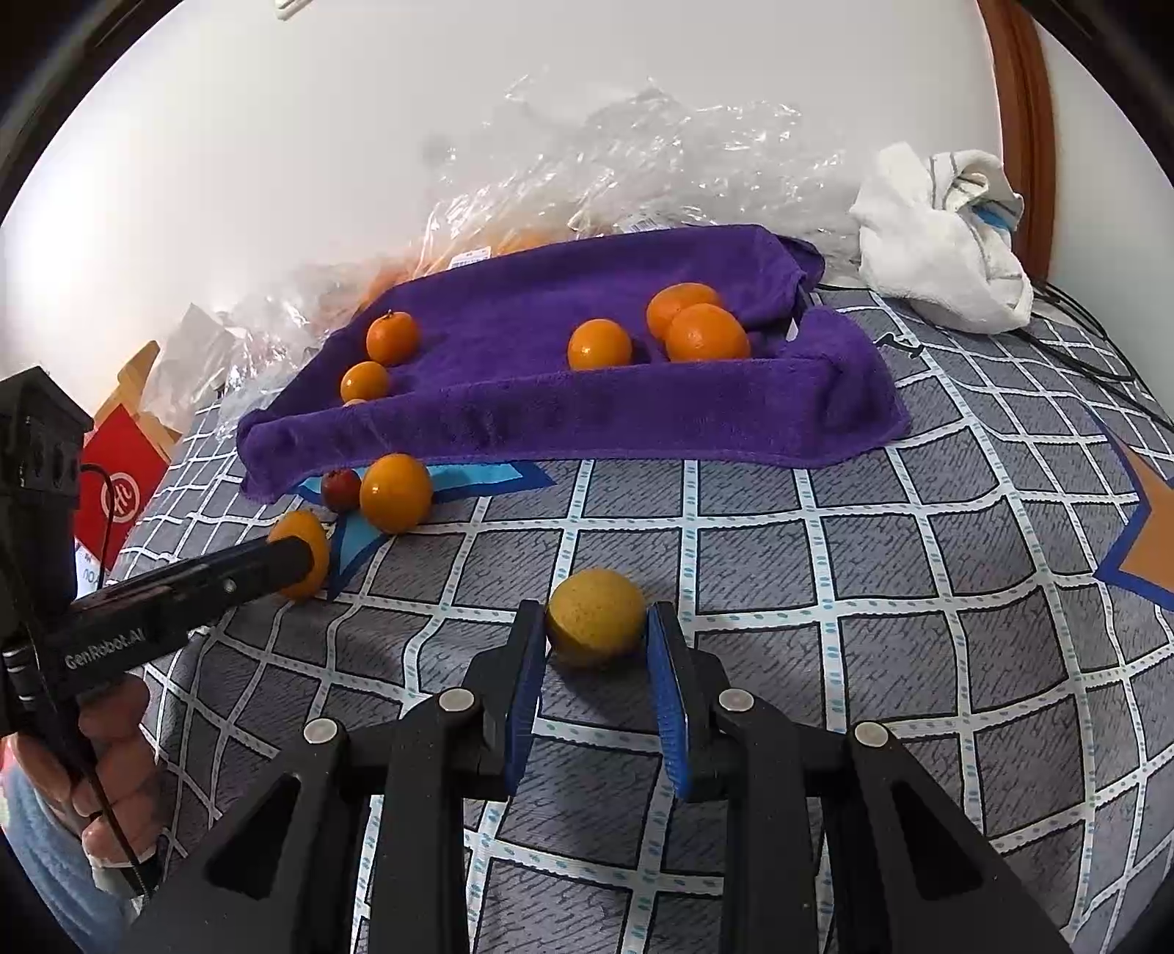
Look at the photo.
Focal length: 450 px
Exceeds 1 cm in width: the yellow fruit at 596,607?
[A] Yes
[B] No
[A] Yes
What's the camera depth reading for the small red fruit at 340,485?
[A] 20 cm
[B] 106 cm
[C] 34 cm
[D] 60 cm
[A] 20 cm
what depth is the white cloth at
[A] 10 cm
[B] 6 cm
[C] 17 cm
[C] 17 cm
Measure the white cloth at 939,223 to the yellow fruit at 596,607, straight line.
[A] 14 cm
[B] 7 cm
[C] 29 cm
[C] 29 cm
